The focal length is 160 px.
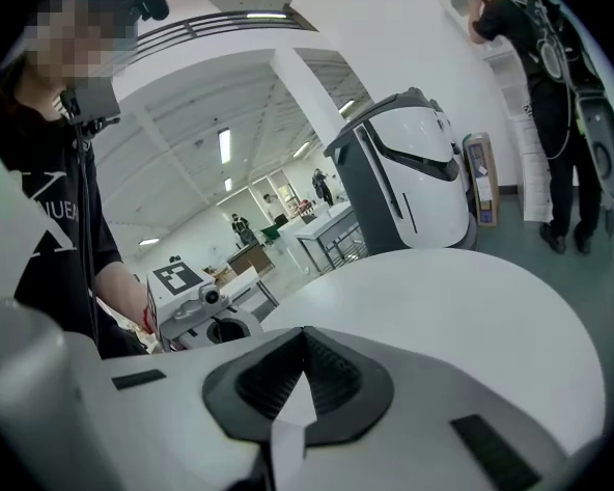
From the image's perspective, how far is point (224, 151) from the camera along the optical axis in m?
2.514

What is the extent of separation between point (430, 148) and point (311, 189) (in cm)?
530.8

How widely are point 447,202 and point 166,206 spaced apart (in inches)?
214.19

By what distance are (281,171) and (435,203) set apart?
17.936ft

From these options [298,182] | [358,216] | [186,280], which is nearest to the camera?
[186,280]

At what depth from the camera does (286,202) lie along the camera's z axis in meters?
5.454

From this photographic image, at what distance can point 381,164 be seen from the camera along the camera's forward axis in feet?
2.458

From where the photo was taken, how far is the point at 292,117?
10.820 ft

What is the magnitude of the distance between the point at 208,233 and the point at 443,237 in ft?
18.075

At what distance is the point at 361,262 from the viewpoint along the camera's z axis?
0.334m

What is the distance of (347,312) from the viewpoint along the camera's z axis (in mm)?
243

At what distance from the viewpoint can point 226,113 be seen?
1.955 meters

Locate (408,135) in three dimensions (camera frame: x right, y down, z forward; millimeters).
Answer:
(476, -521, 581)

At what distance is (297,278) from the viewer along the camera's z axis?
2.837 metres

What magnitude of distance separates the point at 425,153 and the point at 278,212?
511.0 centimetres

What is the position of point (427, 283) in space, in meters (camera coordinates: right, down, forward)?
(0.182, 0.057, 0.199)

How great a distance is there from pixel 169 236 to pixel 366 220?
5746 mm

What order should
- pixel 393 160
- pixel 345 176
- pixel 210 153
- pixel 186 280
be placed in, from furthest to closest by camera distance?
pixel 210 153 > pixel 345 176 > pixel 393 160 > pixel 186 280

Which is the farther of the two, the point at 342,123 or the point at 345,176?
the point at 342,123

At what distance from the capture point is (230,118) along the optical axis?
84.52 inches

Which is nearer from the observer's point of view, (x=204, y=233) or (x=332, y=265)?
(x=332, y=265)

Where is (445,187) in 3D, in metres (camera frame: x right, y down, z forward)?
(0.680, -0.290, 0.604)
